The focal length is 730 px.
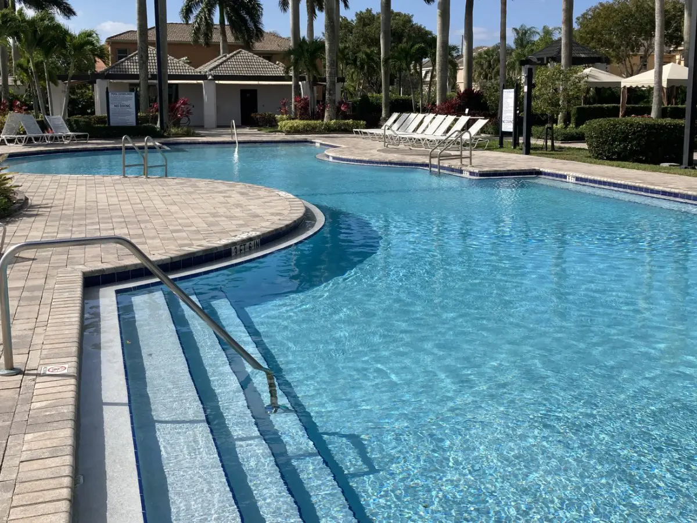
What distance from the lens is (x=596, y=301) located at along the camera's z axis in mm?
6625

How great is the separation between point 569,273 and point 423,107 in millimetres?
37998

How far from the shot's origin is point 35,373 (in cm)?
400

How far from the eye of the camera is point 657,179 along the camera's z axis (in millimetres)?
13453

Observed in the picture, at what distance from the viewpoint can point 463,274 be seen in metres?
7.57

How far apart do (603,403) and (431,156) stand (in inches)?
509

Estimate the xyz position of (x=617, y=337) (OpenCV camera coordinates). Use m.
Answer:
(2.09, 0.59, 5.67)

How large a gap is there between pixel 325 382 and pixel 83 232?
15.2 feet

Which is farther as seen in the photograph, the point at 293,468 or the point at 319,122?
the point at 319,122

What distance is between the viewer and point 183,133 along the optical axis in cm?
2814

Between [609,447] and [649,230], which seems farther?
[649,230]

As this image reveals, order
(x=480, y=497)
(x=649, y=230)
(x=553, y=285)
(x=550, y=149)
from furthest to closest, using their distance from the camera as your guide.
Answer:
(x=550, y=149)
(x=649, y=230)
(x=553, y=285)
(x=480, y=497)

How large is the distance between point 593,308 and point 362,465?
3.44 metres

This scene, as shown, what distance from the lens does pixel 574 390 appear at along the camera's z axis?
4668 millimetres

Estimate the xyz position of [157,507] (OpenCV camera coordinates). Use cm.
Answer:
(-85, 110, 326)

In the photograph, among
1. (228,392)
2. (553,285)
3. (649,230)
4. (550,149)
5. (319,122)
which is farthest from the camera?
(319,122)

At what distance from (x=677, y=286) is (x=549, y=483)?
4.31 metres

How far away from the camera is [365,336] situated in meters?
5.68

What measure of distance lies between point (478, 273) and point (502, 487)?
4.22m

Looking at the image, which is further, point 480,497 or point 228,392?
point 228,392

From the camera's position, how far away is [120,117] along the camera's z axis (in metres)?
26.9

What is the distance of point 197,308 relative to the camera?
4.10m

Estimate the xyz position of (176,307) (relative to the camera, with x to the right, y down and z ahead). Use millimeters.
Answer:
(-1485, 395, 6328)
